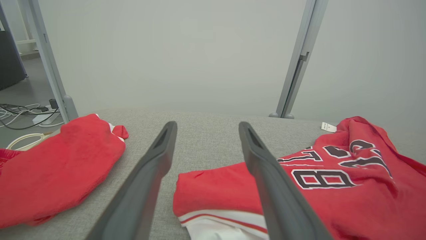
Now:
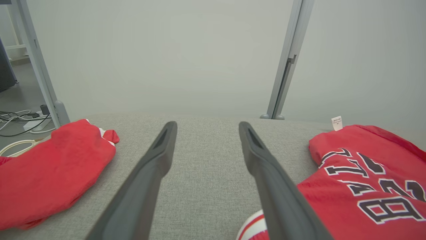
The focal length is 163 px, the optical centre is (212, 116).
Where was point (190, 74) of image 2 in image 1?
[198, 71]
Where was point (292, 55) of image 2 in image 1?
[305, 53]
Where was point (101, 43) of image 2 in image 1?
[110, 37]
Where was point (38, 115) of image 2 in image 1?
[47, 109]
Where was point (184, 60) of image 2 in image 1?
[193, 56]
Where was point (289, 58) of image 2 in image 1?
[301, 56]
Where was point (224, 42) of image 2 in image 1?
[234, 37]
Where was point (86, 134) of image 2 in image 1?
[96, 129]
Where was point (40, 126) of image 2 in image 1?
[49, 119]
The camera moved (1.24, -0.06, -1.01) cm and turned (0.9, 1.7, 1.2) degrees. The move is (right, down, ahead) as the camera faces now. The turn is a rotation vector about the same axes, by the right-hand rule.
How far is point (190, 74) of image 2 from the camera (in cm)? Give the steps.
Match in image 1: (198, 71)
Lens distortion: small
With the camera's turn undone = (198, 71) rotated by (-0.9, -1.7, -1.2) degrees = (192, 74)
Disparity in x = 192 - 190 = 2 px, too small to triangulate
Depth: about 65.7 cm
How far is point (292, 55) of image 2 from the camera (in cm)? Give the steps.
Match in image 1: (305, 53)
Lens distortion: small
With the camera's turn undone = (305, 53) rotated by (-0.9, -1.7, -1.2) degrees = (297, 55)
Disparity in x = 297 - 292 = 5 px, too small to triangulate
Depth: about 62.1 cm
